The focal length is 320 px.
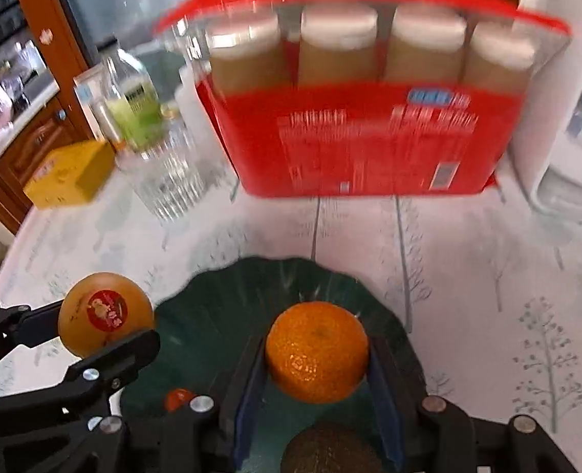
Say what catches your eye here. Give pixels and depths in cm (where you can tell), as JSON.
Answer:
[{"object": "yellow fruit", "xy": [106, 320], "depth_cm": 12.4}, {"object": "orange", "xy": [318, 351], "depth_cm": 10.0}, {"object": "small red fruit", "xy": [177, 400]}, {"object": "brown avocado", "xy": [333, 469], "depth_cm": 13.7}]

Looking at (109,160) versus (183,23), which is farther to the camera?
(109,160)

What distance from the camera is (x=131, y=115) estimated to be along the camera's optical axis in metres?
0.37

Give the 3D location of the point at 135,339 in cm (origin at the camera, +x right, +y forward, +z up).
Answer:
(-7.0, 12.2, -4.4)

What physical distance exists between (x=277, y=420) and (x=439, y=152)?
0.26m

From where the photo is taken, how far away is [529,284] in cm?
23.5

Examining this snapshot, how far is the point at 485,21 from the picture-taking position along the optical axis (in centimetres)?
16.2

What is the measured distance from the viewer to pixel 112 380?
0.10 meters

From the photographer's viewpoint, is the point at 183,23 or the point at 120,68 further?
the point at 120,68

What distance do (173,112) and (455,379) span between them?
0.44 metres

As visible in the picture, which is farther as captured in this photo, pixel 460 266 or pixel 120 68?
pixel 120 68

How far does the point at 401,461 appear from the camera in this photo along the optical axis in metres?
0.06

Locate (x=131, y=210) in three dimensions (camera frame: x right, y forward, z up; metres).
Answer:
(-0.211, 0.376, 0.038)

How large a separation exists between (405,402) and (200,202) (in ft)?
1.08

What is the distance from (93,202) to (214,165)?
201 mm

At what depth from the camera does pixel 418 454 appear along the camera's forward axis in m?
0.06

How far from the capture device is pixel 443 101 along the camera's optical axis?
0.20 m

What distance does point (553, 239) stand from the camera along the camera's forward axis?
0.843ft
